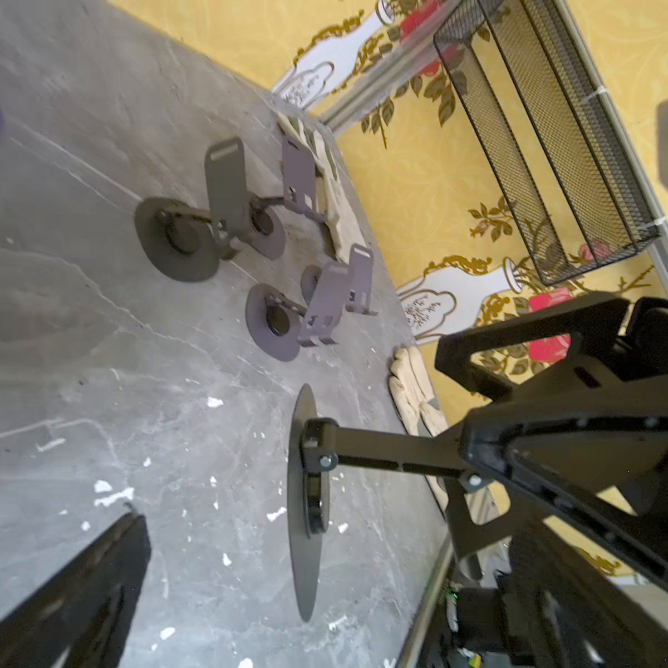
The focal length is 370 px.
(1) Distance the end effector must still advance to draw even with the base disc located at (192, 268), in inches? Tell me briefly.
Solution: Approx. 10.8 inches.
(2) Need the left-right offset of the base disc located at (192, 268) wrt the fingertips. Give it in inches. Tell me briefly.
Solution: Roughly 4.8 inches left.
